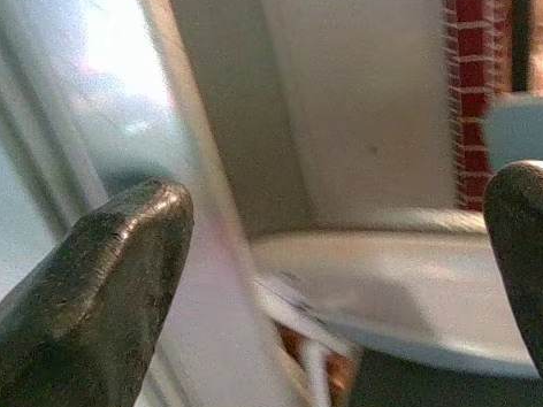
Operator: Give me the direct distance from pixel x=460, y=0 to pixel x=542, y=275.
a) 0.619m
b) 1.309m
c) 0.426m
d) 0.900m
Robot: a
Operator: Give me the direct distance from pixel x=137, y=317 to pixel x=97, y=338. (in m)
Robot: 0.011m
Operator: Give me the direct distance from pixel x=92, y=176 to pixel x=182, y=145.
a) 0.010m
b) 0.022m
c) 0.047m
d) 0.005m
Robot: b
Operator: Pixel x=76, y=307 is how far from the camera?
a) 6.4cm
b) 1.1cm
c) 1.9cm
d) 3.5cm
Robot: a
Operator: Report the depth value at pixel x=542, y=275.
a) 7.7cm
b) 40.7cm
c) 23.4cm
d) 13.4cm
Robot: a
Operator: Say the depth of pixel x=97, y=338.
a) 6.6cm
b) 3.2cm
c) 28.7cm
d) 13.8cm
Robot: a
